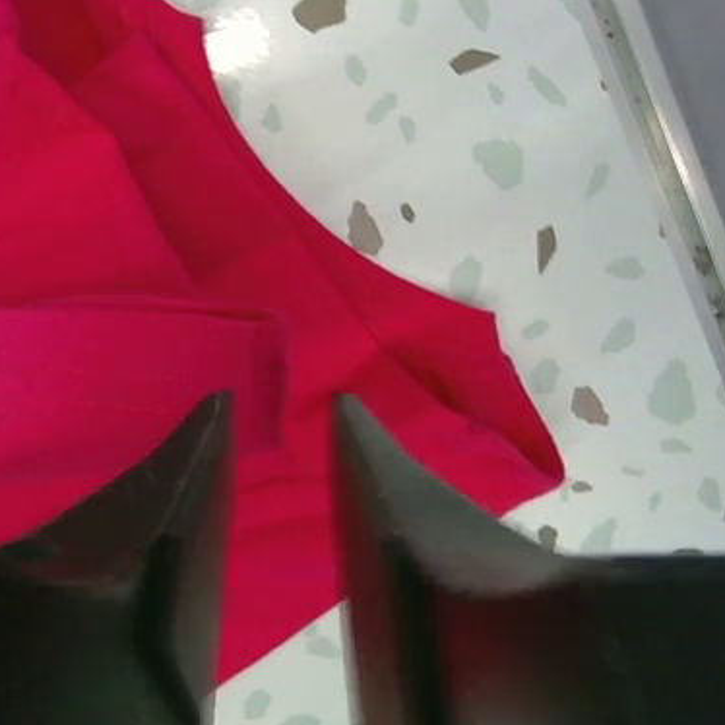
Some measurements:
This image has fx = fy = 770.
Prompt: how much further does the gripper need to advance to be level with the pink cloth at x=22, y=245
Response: That'd be 105 millimeters.

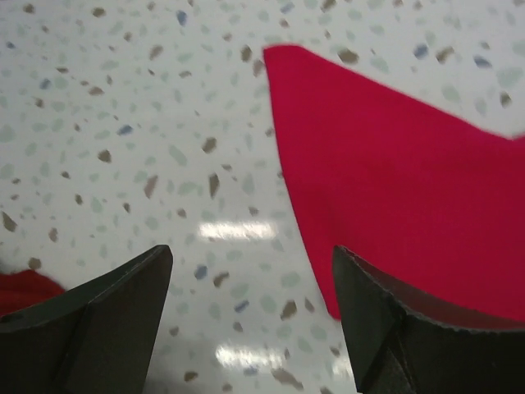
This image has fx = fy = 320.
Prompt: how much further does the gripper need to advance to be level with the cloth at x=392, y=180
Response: That'd be 133 millimeters.

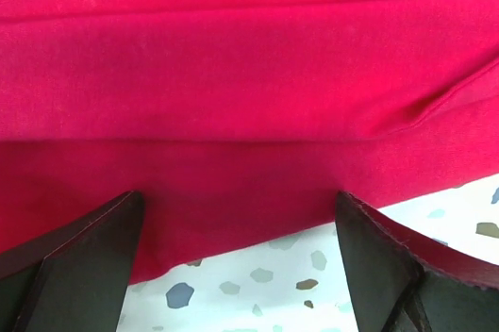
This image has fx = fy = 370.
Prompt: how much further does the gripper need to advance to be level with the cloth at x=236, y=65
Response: That'd be 27 millimeters.

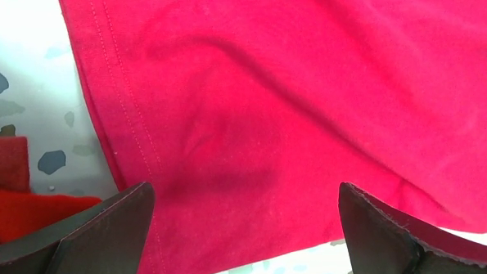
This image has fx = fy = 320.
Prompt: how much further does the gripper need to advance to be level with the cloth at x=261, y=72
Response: That'd be 86 millimeters.

